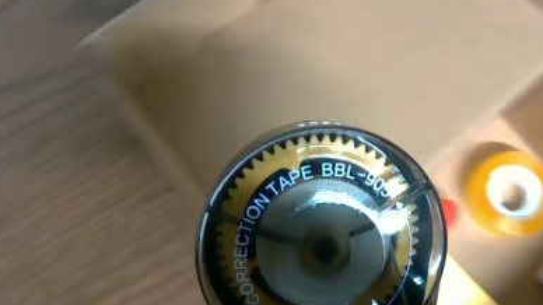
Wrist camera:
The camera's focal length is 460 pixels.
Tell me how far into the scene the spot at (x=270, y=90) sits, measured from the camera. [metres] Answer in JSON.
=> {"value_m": 0.231}
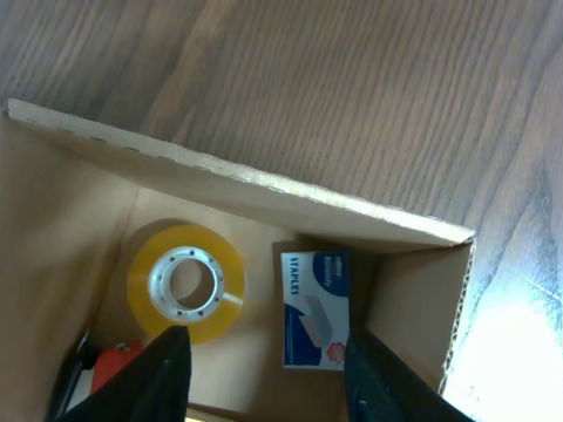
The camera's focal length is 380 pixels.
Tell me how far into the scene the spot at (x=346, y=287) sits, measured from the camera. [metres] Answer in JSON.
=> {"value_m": 0.173}
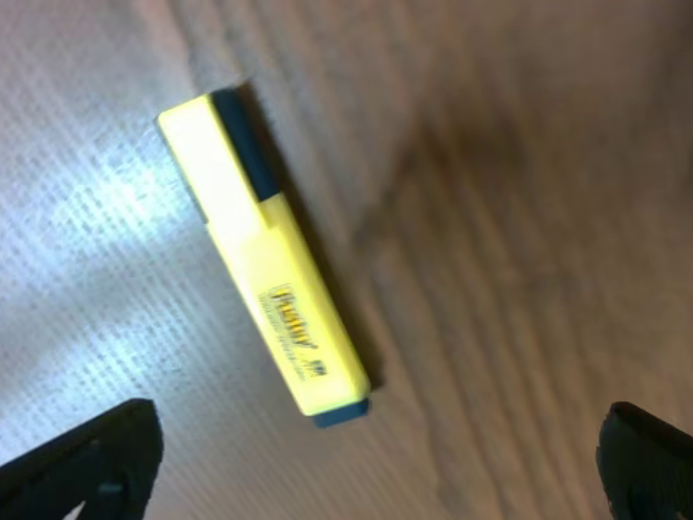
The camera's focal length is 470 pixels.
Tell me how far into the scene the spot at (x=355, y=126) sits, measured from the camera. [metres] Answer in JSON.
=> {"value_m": 0.145}
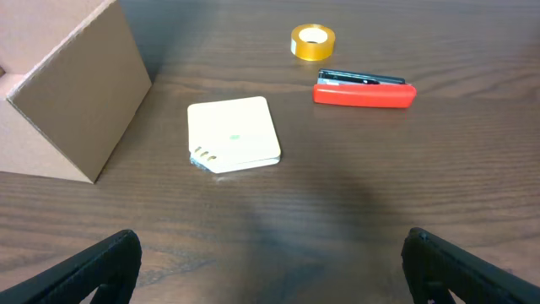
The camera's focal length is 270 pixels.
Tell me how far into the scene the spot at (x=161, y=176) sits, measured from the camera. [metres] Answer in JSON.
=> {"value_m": 0.242}
